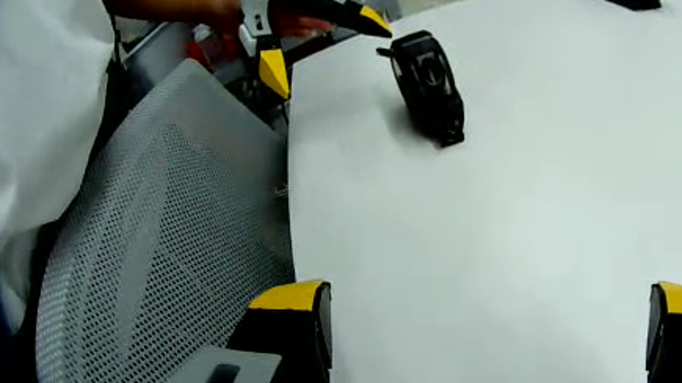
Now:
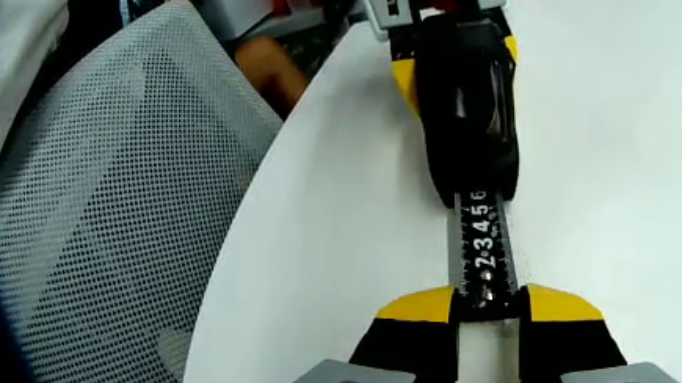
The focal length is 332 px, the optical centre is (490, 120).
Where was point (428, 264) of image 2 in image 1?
[436, 163]
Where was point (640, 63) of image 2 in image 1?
[516, 39]
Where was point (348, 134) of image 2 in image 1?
[350, 125]
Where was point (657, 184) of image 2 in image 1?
[539, 98]
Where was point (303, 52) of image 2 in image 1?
hidden
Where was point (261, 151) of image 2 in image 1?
[278, 164]
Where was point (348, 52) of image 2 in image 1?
[308, 83]
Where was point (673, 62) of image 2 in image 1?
[538, 32]
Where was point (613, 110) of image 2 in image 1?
[505, 70]
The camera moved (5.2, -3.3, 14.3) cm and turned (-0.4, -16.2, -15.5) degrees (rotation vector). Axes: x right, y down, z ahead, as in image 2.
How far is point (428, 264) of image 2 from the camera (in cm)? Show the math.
Match in image 1: (436, 163)
Lens distortion: too large to triangulate
Estimated depth ~ 13.8 cm
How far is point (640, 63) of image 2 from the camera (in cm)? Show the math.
Match in image 1: (516, 39)
Lens distortion: too large to triangulate
Estimated depth ~ 27.6 cm
